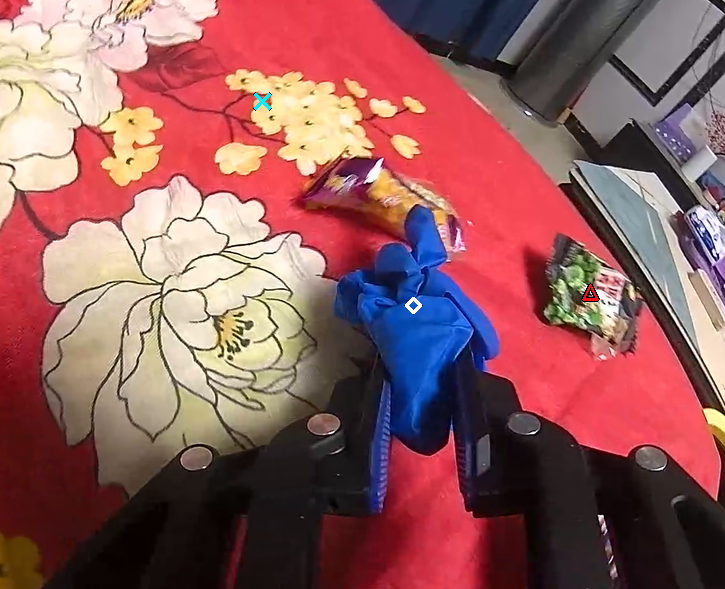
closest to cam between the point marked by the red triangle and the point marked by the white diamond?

The point marked by the white diamond.

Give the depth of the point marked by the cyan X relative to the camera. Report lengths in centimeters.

Approximately 18.8 centimeters.

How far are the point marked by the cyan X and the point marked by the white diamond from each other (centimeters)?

Approximately 14.3 centimeters.

